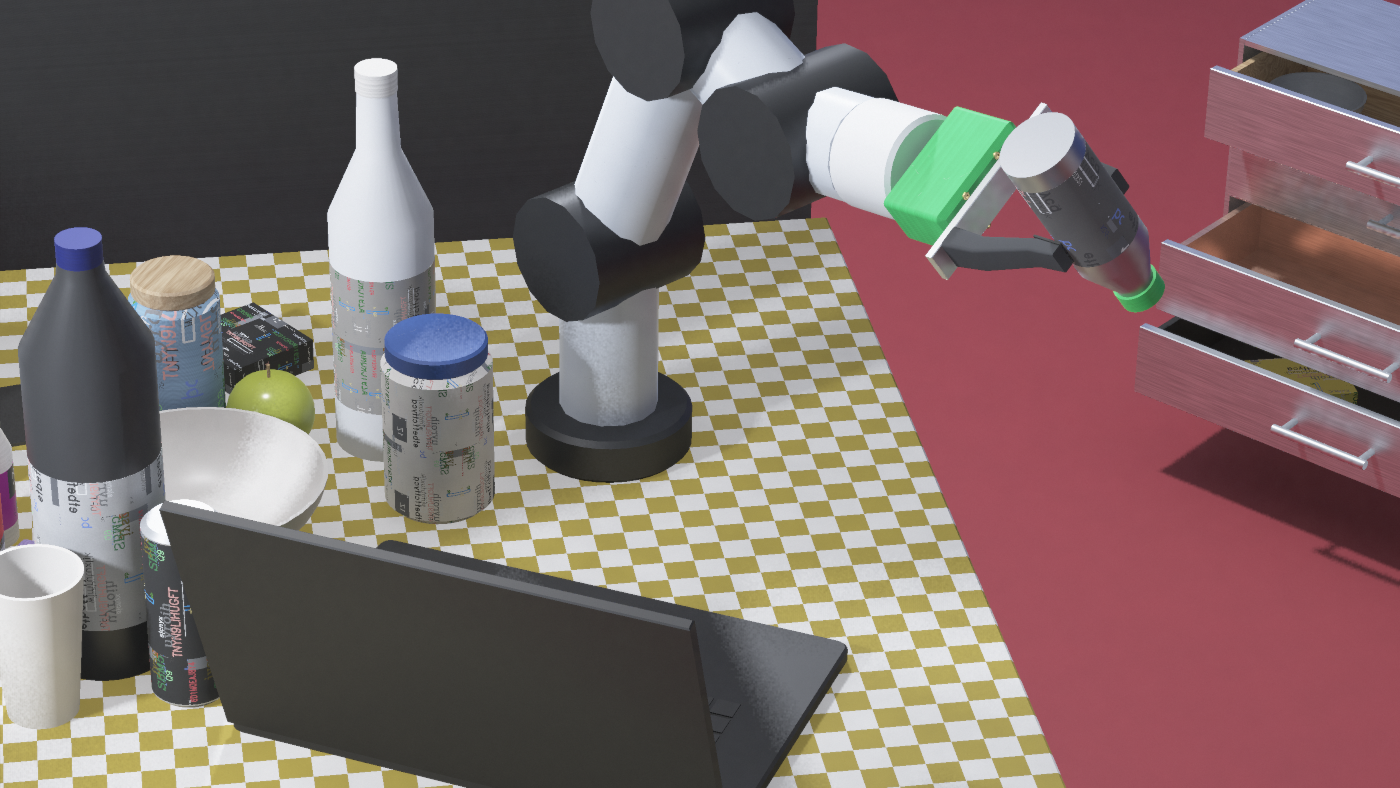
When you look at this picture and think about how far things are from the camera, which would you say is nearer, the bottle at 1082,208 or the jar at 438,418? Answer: bottle
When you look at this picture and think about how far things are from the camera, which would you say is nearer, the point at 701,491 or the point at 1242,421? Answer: point at 701,491
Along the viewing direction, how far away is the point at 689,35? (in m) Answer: 2.49
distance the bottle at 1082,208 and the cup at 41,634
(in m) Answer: 0.72
